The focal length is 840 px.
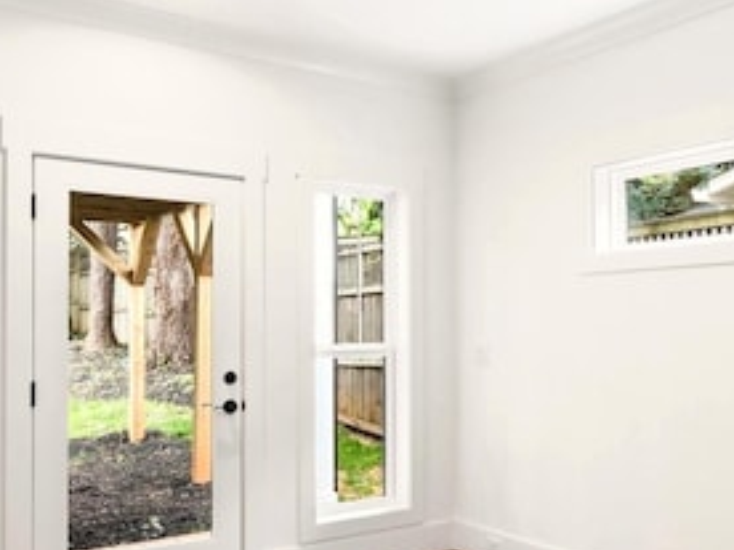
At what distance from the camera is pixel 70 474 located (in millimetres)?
4011

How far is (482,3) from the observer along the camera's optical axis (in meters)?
3.98

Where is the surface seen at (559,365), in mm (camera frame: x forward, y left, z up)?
(4368, -1033, -482)

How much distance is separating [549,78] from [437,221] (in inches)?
43.0

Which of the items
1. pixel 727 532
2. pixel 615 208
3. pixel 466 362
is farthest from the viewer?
pixel 466 362

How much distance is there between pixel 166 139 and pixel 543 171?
6.29 ft

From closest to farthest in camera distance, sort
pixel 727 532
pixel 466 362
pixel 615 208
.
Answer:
pixel 727 532 < pixel 615 208 < pixel 466 362

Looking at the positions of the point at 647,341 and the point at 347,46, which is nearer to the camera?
the point at 647,341

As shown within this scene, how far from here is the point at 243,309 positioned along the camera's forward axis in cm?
441

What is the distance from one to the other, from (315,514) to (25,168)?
2201mm

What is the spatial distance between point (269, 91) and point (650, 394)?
8.19ft

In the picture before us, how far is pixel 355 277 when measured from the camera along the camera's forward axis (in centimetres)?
503

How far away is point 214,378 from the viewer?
433cm

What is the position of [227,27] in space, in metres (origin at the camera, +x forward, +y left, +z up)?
(4.43, 0.66, 1.21)

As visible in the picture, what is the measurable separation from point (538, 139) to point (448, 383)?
5.13 ft

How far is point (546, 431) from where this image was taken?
14.5 feet

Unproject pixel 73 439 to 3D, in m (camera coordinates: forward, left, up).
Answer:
(4.02, 1.31, -0.76)

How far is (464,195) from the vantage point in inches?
204

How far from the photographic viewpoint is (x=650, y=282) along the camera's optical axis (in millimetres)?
3852

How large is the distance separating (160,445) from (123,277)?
823mm

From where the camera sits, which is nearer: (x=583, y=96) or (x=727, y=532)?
(x=727, y=532)

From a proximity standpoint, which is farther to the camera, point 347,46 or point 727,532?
point 347,46

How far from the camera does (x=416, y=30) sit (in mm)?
4362
